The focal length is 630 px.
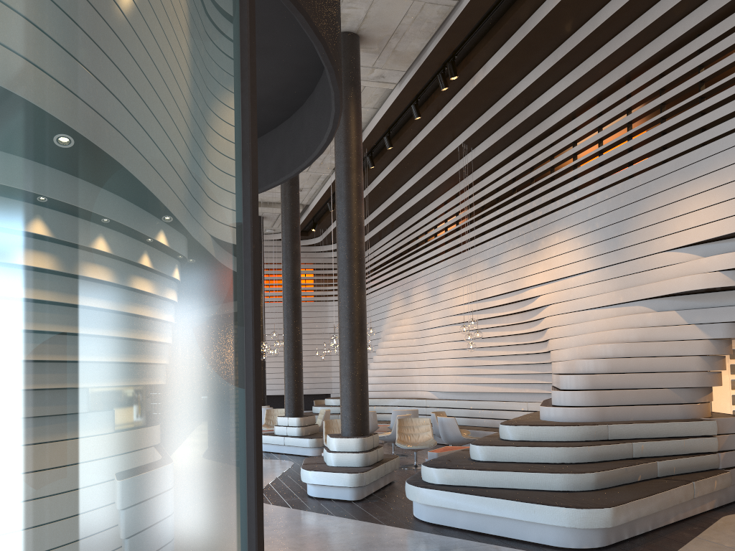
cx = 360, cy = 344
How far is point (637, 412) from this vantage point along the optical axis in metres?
7.04

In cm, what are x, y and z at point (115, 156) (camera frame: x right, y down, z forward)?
(-43, -33, 111)

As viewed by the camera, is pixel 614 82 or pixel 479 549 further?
pixel 614 82

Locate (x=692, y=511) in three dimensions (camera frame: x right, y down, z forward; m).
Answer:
(3.30, 1.67, 6.28)

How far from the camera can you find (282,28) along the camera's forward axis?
224 cm

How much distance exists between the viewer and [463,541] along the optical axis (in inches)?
220

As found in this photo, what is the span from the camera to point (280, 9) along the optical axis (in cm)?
212

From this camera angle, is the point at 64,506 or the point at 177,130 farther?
the point at 177,130

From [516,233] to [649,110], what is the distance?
10.7 ft

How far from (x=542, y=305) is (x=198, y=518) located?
9.52m

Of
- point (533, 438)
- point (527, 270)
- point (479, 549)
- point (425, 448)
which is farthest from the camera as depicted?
point (527, 270)

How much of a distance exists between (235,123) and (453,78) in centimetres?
871

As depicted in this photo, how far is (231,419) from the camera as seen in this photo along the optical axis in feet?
4.25

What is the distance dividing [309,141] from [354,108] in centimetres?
593

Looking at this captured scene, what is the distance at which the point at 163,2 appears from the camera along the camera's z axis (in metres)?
1.20

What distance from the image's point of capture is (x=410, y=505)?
23.6 feet

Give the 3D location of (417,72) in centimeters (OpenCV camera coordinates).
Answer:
(85, -402, 938)

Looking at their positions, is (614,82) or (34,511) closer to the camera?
(34,511)

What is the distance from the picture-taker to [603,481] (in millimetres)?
5883

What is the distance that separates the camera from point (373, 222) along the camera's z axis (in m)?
17.0

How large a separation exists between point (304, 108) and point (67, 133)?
6.41ft

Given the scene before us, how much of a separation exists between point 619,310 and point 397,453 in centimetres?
525

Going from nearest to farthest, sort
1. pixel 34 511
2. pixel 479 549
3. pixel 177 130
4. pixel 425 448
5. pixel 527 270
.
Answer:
pixel 34 511, pixel 177 130, pixel 479 549, pixel 425 448, pixel 527 270
